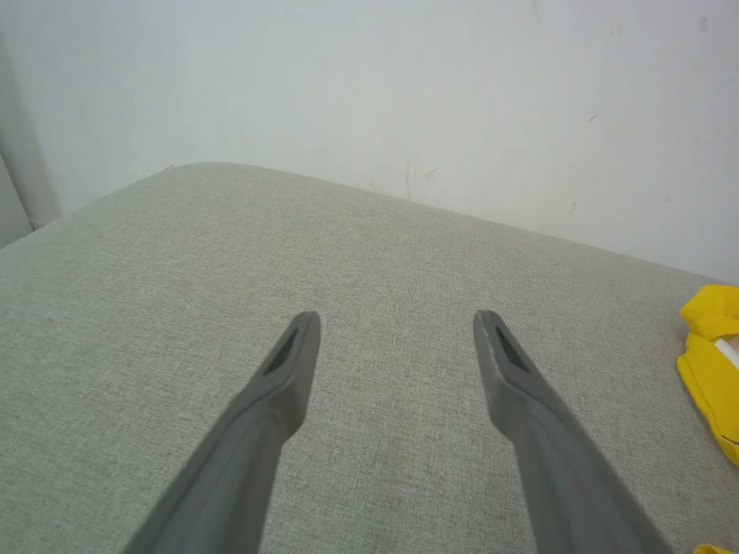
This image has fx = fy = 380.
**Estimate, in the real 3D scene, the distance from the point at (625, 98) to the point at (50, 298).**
My estimate is 625 millimeters.

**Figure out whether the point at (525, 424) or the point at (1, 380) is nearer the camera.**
The point at (525, 424), I think.

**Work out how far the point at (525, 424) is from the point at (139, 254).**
The distance is about 314 millimeters.

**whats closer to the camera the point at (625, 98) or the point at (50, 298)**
The point at (50, 298) is the nearer one.

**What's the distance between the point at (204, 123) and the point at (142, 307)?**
Looks like 495 millimeters.

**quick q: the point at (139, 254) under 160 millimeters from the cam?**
no

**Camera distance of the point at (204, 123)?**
The camera is 646 millimeters from the point at (204, 123).

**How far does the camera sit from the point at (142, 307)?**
Its depth is about 253 millimeters.

